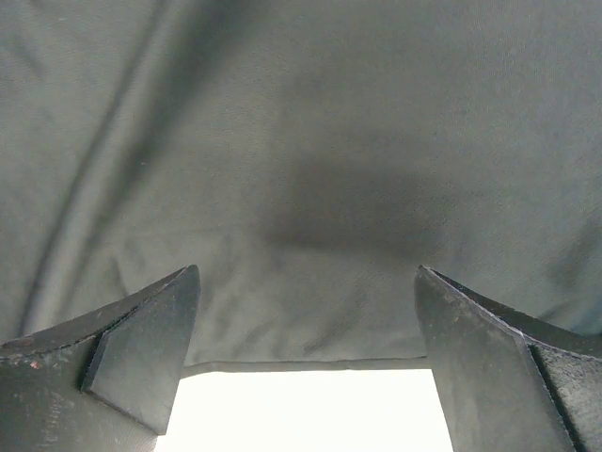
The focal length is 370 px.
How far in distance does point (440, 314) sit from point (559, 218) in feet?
0.26

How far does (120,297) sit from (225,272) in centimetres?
6.8

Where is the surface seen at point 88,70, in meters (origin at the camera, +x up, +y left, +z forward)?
(0.067, 0.091, 0.151)

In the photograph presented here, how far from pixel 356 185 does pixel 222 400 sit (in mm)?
171

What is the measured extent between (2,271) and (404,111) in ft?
0.77

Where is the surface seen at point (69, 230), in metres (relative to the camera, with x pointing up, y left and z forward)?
(0.001, 0.124, 0.190)

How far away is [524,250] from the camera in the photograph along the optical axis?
6.46 inches

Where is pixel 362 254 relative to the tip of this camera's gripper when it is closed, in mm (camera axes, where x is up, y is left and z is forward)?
(7, -27, 26)

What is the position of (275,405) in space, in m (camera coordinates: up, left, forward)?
(-0.111, 0.021, 0.235)

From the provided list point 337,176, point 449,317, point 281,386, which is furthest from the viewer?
point 281,386

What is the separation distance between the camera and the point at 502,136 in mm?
143

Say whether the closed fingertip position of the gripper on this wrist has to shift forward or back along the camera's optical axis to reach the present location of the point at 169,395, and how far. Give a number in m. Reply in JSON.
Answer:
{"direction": "back", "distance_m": 0.031}

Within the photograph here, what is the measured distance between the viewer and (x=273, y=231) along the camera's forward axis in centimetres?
17.6

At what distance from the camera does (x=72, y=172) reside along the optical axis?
0.571ft

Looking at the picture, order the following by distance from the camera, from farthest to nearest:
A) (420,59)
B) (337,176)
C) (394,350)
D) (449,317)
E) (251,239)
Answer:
(394,350), (251,239), (337,176), (420,59), (449,317)

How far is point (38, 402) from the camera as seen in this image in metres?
0.06

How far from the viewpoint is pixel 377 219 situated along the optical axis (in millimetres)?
166

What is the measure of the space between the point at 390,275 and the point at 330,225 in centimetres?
3.9

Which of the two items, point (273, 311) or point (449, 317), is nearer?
point (449, 317)

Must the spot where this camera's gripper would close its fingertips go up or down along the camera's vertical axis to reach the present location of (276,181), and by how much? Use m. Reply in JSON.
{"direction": "up", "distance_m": 0.040}

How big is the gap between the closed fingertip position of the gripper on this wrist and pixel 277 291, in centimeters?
4.7

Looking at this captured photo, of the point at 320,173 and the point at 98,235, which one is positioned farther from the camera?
the point at 98,235

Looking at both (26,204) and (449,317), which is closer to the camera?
(449,317)

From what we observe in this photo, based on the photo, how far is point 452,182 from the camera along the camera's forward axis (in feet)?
0.51

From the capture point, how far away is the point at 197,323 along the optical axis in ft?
0.69

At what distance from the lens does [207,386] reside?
23.5 centimetres

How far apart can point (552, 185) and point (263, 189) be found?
0.396 feet
